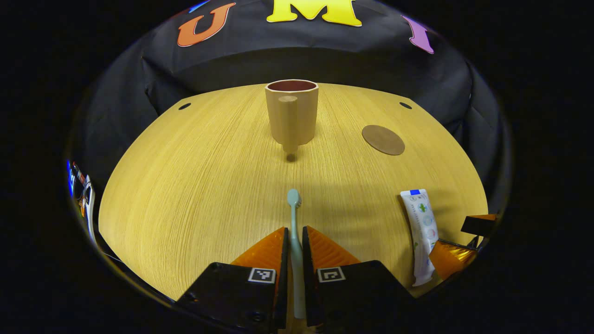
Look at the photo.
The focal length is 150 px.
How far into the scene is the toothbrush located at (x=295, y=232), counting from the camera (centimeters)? The toothbrush located at (x=295, y=232) appears at a camera distance of 14.5 centimeters.
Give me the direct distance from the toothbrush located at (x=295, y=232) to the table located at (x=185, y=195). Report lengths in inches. The distance separating the toothbrush located at (x=295, y=232) and the table located at (x=185, y=195) is roughly 6.8 inches.
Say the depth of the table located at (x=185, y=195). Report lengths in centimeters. Measured from the camera, the table located at (x=185, y=195) is 17.8 centimeters away.
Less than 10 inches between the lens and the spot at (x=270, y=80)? No.
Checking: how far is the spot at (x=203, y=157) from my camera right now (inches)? The camera is separated from the spot at (x=203, y=157) by 8.8 inches.
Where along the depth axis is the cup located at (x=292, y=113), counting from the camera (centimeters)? Seen from the camera, the cup located at (x=292, y=113) lies at a depth of 15.7 centimeters.
